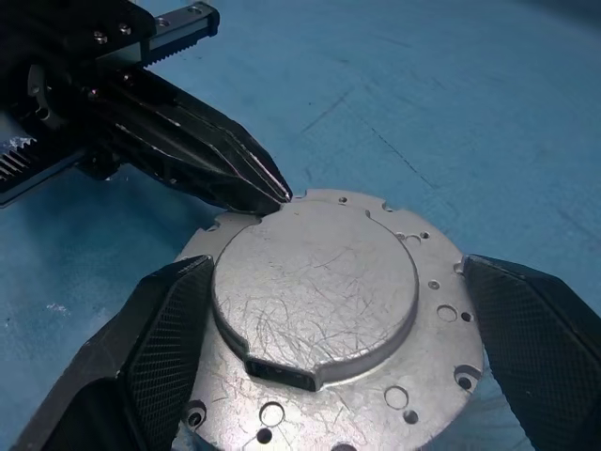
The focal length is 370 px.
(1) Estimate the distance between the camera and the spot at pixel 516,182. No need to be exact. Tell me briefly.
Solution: Depth: 20 cm.
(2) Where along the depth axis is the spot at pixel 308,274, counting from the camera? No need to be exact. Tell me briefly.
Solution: 10 cm or so.
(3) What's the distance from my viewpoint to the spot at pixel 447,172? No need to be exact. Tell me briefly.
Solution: 20 cm, roughly.
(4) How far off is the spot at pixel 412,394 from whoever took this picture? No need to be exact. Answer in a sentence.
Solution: I'd estimate 8 cm.
